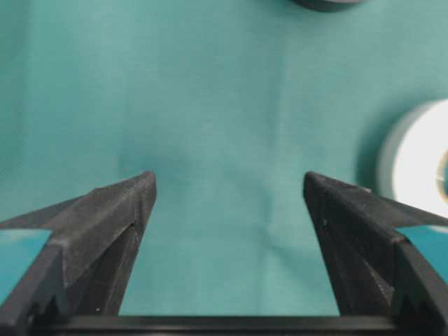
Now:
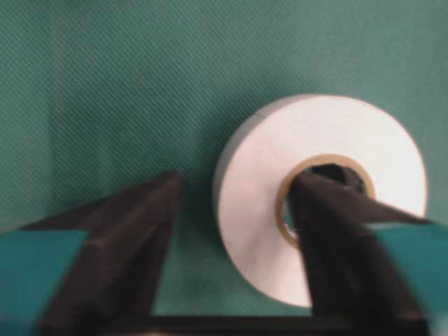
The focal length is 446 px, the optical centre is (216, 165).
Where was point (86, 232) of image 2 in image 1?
on the gripper
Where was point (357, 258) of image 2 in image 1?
on the gripper
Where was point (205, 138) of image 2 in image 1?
[377, 129]
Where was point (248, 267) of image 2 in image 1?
hidden
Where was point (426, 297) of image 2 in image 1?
on the gripper
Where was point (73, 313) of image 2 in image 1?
on the gripper
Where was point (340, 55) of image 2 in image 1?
out of view
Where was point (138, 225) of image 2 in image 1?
on the gripper
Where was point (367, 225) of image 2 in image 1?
on the gripper
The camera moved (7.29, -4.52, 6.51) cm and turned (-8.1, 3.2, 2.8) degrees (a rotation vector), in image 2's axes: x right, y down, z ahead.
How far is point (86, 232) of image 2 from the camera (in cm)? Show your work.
Match in image 1: it moves with the camera, so can't triangulate
Estimated depth ≈ 8.4 cm
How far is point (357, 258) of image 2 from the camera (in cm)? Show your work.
Match in image 1: it moves with the camera, so can't triangulate
Estimated depth ≈ 8.4 cm
